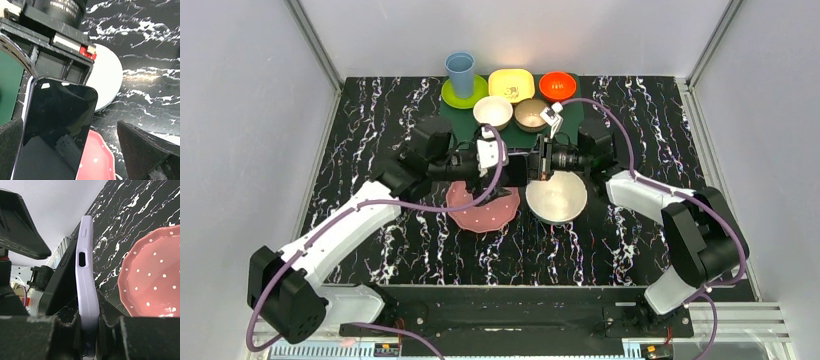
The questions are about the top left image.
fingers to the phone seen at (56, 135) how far 2.8 centimeters
